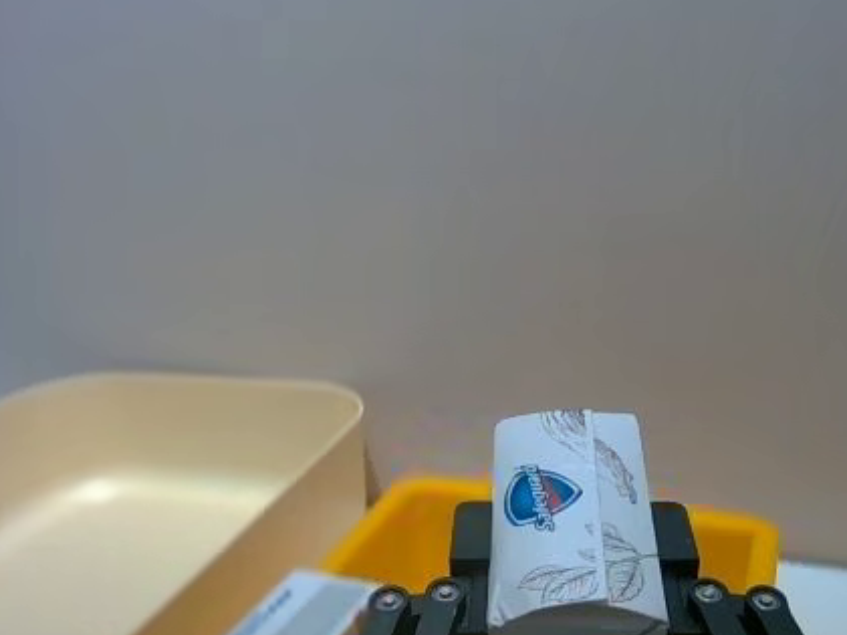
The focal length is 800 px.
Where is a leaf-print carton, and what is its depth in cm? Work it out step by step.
Location: (575, 587)
Edges: (493, 554), (656, 554)
Apparent size = 656 - 493 = 163 px
True size ≈ 3.2 cm
Distance = focal length * true size / apparent size = 800 * 3.2 / 163 = 15.7 cm
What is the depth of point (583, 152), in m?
0.393
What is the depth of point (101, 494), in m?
0.528
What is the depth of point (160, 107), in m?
0.461
